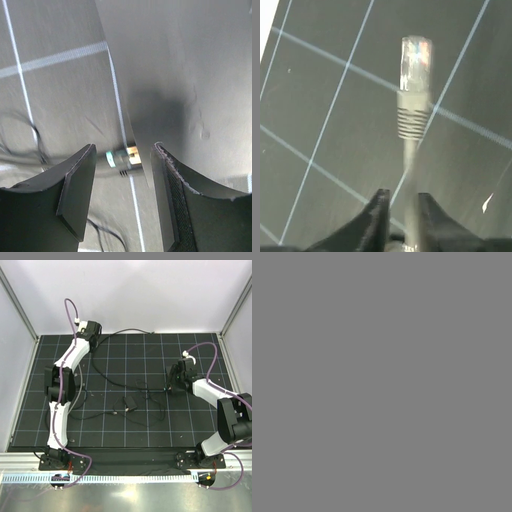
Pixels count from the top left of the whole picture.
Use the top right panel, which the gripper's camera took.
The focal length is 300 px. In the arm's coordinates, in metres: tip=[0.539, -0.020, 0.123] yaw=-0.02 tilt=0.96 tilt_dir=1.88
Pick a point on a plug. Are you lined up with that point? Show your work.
Plug: at (415, 57)
Where the gripper would land if it went straight down: (458, 187)
Gap right in the image ~ 0.011 m (measured in the arm's xy plane; from this camera angle, the point appears left of the landing spot)
Gap up in the image ~ 0.067 m
Image right, in the arm's axes = (cos(yaw), sin(yaw)) = (cos(-0.02), sin(-0.02)) = (1.000, -0.020)
Image up, in the arm's axes = (-sin(yaw), cos(yaw)) = (0.020, 1.000)
Move = gap right * image right + gap up * image up = 0.011 * (1.000, -0.020) + 0.067 * (0.020, 1.000) = (0.012, 0.067) m
Goal = tip + move = (0.539, -0.020) + (0.012, 0.067) = (0.551, 0.047) m
Distance to move = sqrt(0.012**2 + 0.067**2) = 0.068 m
Lined up (within 0.02 m)? 0.068 >= 0.02, so no
